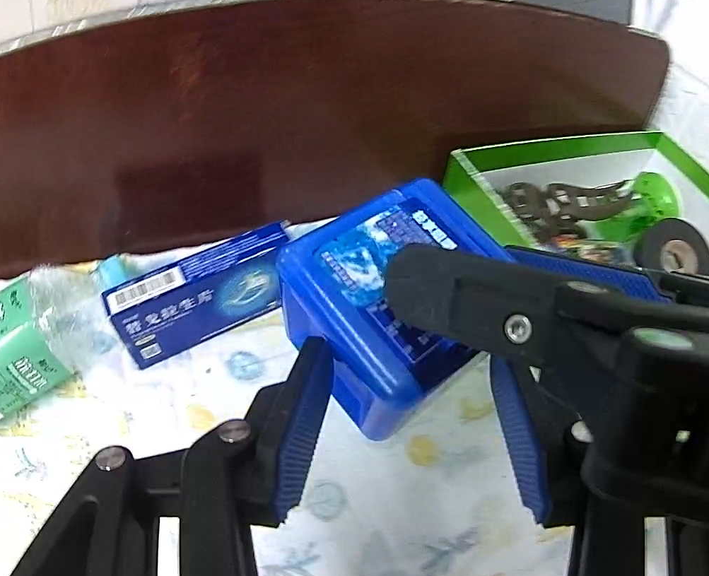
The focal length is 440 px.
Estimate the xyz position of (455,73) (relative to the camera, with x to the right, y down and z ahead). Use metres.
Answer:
(0.063, -0.137, 0.248)

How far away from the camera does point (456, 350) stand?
0.108 m

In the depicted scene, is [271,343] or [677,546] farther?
[271,343]

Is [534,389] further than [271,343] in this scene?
No

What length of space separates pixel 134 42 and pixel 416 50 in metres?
0.160

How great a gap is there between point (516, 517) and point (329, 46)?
0.893ft

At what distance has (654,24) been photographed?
309mm

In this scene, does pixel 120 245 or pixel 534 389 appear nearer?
pixel 534 389

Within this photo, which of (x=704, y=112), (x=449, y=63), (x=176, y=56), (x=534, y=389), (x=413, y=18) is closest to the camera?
(x=534, y=389)

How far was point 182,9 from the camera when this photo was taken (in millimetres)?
164

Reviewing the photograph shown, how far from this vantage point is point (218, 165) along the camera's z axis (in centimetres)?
23.9

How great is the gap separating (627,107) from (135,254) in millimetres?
445

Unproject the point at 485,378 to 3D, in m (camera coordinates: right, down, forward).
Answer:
(0.078, 0.056, 0.250)

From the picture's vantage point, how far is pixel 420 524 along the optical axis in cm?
19.5

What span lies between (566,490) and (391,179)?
260 millimetres

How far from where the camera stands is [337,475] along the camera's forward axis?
8.23 inches

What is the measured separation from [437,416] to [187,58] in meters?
0.232

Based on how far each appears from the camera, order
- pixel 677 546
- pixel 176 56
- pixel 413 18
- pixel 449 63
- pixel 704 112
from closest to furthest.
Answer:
pixel 677 546, pixel 176 56, pixel 413 18, pixel 449 63, pixel 704 112

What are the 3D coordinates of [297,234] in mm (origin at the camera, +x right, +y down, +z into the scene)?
(-39, -36, 290)

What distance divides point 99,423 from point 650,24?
0.583 metres

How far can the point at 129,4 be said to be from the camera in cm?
52.0

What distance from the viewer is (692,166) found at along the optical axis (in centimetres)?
33.4

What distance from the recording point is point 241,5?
17.3cm
